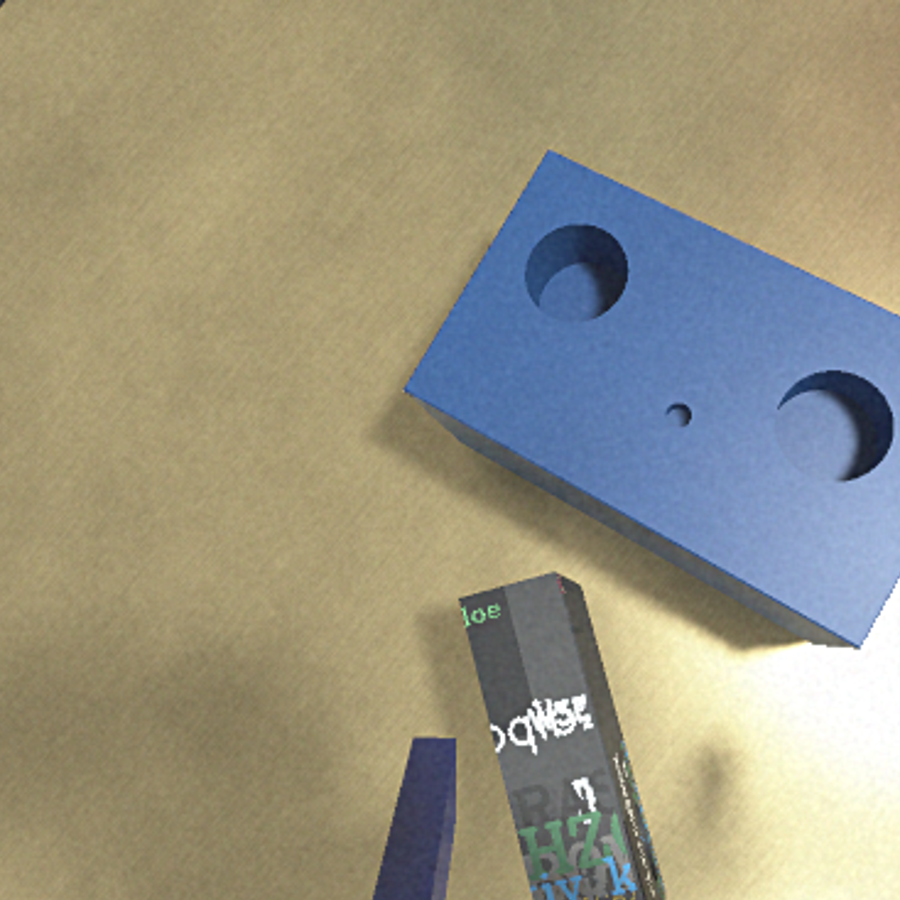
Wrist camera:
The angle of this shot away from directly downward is 17 deg.
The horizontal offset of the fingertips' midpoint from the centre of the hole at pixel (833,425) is 2.7in.
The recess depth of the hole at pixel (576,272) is 0.9in.
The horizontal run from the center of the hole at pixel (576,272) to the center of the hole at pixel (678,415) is 1.6in.
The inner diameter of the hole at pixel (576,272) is 0.9in.
